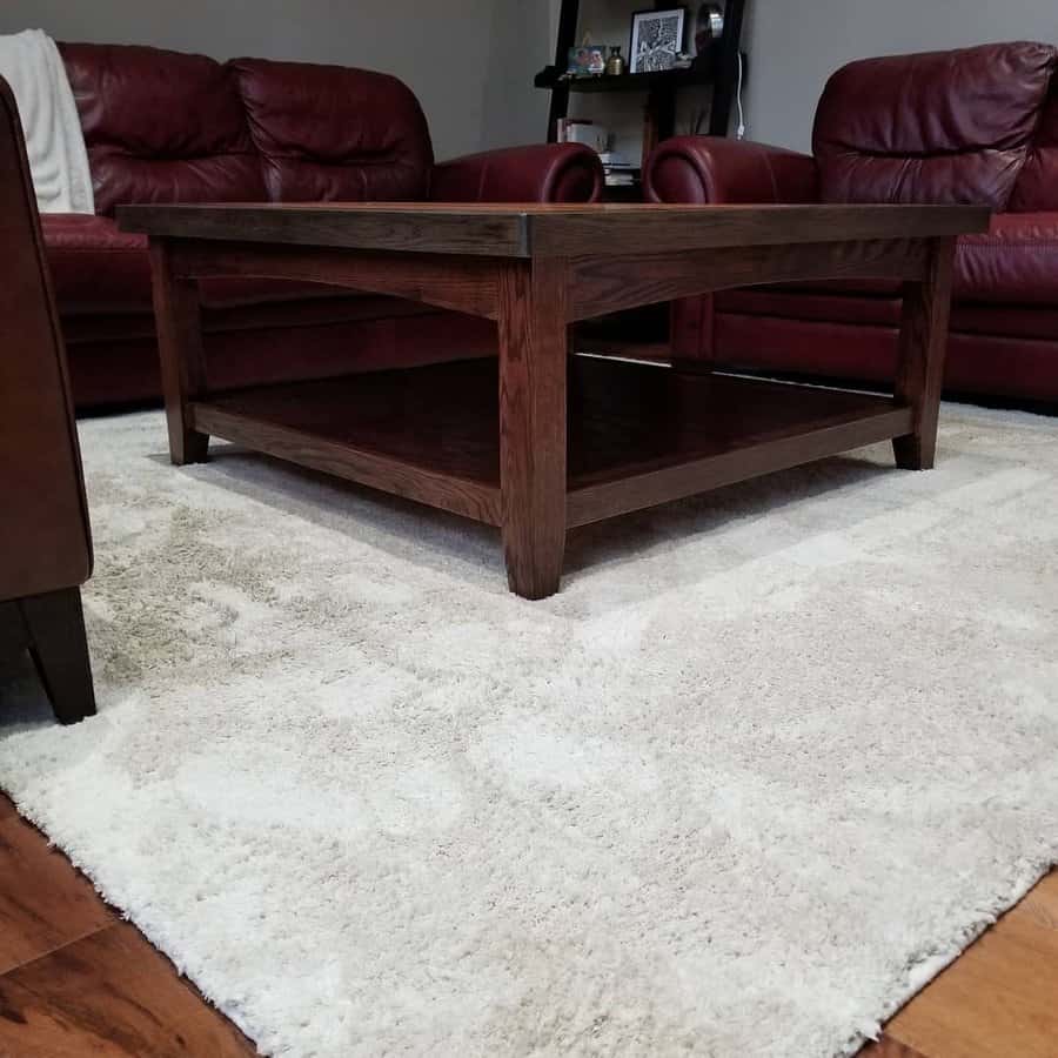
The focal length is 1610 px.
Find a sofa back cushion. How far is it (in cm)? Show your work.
Pixel: (161, 126)
Endpoints: (60, 48), (262, 199)
Span in the image = sqrt((262 - 60)**2 + (199 - 48)**2) = 252 px
True span ~ 66.2 cm
Depth = focal length * true span / span in the image = 1610 * 66.2 / 252 = 422.9 cm
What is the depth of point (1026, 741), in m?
2.318
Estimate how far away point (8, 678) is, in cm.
245.3
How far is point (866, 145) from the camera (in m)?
4.475
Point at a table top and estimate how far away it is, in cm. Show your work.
Pixel: (547, 226)
Endpoints: (118, 220), (988, 226)
Span in the image = sqrt((988 - 118)**2 + (226 - 220)**2) = 870 px
True span ~ 144.6 cm
Depth = focal length * true span / span in the image = 1610 * 144.6 / 870 = 267.6 cm
